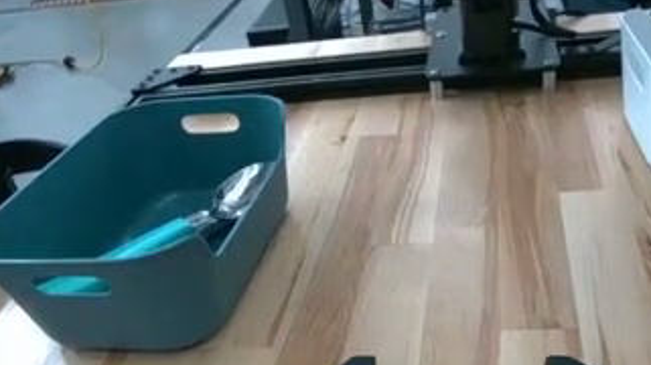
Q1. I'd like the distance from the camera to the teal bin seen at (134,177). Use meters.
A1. 0.512 meters

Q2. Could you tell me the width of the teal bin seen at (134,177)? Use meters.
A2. 0.217 meters

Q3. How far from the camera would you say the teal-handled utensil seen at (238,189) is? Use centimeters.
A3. 47.3 centimeters

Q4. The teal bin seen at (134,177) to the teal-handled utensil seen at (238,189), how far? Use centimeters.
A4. 10.1 centimeters

